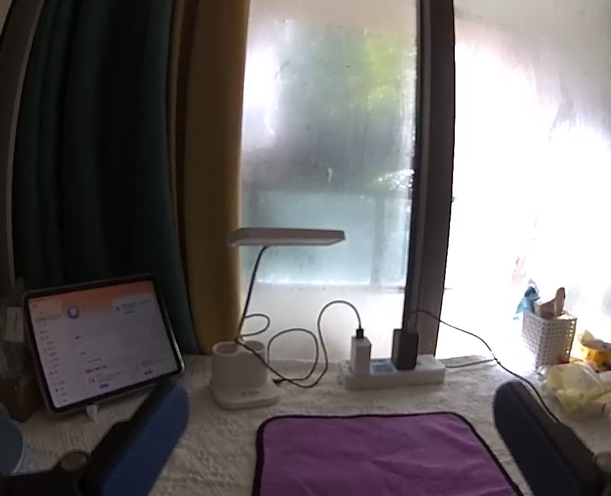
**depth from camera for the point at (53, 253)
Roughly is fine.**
The point at (53, 253) sits about 0.58 m away.

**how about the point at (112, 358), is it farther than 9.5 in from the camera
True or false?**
True.

